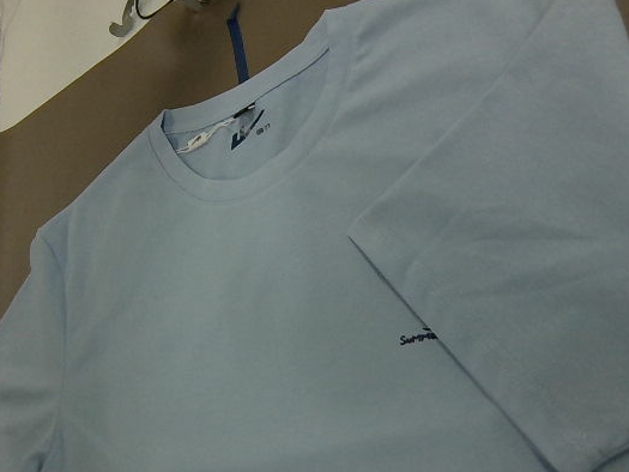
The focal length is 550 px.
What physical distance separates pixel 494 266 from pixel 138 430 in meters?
0.28

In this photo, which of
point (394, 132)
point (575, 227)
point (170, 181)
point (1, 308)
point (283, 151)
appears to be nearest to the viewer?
point (575, 227)

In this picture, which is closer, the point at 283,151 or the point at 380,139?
the point at 380,139

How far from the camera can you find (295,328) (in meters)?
0.35

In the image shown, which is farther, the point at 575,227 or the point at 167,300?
the point at 167,300

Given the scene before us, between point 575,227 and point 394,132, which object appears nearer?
point 575,227

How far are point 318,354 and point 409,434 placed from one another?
0.238 feet

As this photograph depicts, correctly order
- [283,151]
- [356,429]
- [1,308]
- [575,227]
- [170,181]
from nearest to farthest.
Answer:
[575,227]
[356,429]
[283,151]
[170,181]
[1,308]

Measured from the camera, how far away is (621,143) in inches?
11.14

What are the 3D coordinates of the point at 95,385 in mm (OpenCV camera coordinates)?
(-173, 118, 432)

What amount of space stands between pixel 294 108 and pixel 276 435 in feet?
0.74

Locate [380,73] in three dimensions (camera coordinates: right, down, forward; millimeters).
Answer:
(44, -108, 372)

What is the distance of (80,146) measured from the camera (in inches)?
20.77

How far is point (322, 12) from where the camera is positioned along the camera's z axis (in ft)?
1.36

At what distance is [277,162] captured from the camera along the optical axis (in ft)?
1.30

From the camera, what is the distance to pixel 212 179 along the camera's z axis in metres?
0.43

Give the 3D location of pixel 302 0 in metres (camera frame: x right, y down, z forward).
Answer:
(-0.009, -0.181, 0.428)

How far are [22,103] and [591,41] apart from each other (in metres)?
0.79

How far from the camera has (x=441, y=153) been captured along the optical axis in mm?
334

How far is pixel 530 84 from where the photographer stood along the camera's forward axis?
12.46 inches

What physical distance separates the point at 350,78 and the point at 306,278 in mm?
142

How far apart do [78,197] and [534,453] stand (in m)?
0.43

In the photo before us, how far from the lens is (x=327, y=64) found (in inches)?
15.71
